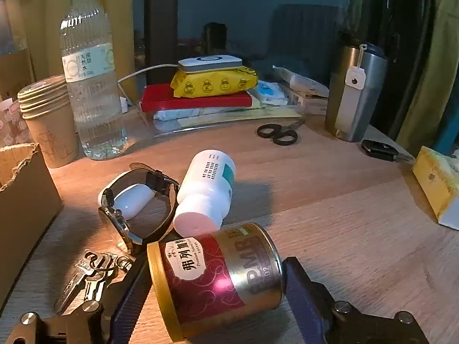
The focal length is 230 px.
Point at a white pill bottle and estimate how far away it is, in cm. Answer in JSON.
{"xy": [205, 189], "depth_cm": 16.8}
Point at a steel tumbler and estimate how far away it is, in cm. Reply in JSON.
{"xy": [353, 94], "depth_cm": 26.0}
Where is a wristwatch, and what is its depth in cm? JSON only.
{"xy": [136, 208], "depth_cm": 19.1}
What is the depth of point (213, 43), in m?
0.466
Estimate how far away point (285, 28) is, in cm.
49.8
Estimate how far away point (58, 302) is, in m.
0.129
